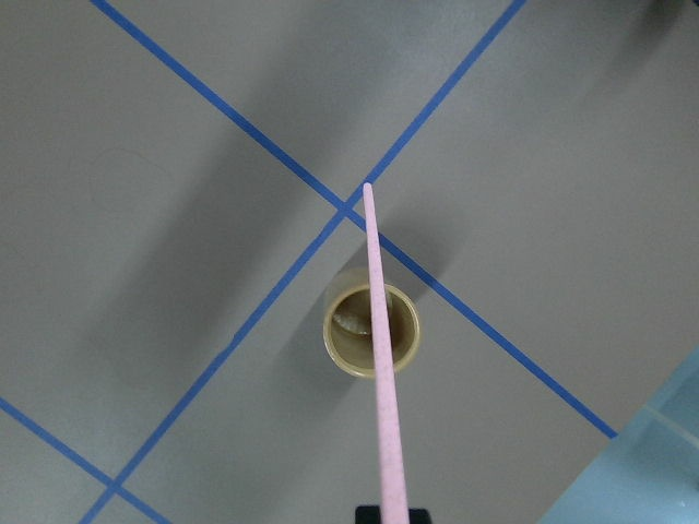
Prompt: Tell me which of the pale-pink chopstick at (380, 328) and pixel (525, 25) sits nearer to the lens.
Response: the pale-pink chopstick at (380, 328)

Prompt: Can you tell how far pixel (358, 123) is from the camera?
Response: 20.4 inches

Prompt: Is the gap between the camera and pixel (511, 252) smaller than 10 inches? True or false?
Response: false

